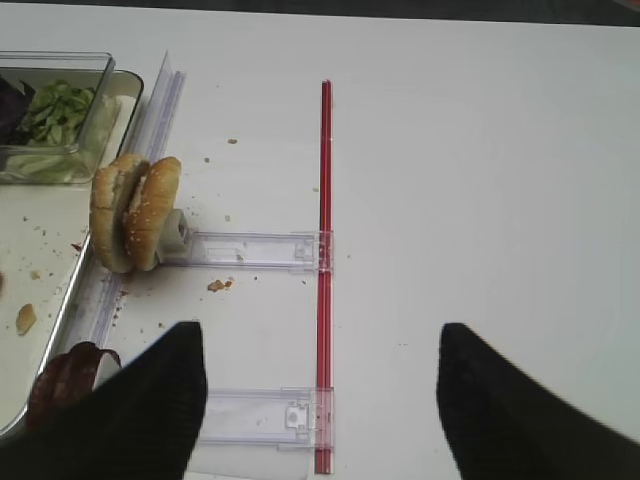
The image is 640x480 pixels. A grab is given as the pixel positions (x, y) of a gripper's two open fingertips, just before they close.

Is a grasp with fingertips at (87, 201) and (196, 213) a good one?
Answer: Yes

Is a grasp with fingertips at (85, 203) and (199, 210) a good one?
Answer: Yes

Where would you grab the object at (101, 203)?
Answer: [[85, 191], [198, 224]]

